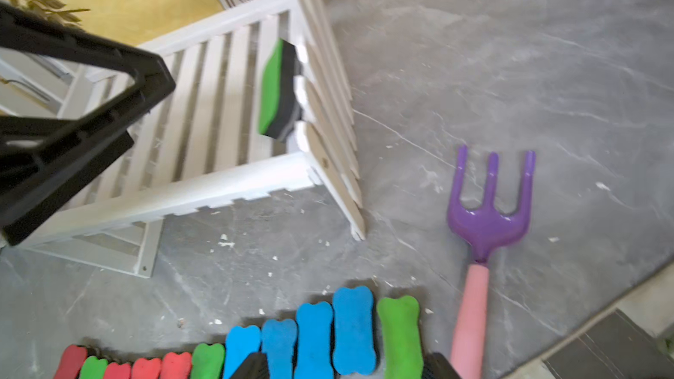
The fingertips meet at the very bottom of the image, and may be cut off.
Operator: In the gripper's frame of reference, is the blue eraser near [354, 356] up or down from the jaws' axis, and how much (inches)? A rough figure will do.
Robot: For the arm to point straight at the blue eraser near [354, 356], its up/down shift in the gripper frame is 6 inches down.
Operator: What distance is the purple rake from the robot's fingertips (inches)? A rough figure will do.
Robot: The purple rake sits 9 inches from the gripper's fingertips.
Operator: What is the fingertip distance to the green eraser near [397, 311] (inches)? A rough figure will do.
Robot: Distance from the fingertips to the green eraser near [397, 311]: 7 inches.
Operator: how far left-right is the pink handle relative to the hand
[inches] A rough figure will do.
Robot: The horizontal offset in the image from the tool tip to the pink handle is 4 inches to the right.
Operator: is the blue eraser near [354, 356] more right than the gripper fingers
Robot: yes
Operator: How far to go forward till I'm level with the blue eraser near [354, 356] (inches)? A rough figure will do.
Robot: Along where the gripper points, the separation between its tips and the blue eraser near [354, 356] is 4 inches.
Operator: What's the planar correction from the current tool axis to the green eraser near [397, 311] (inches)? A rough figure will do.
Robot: Aligning the claw with the green eraser near [397, 311] in the tool frame takes 2 inches to the right and 4 inches down.
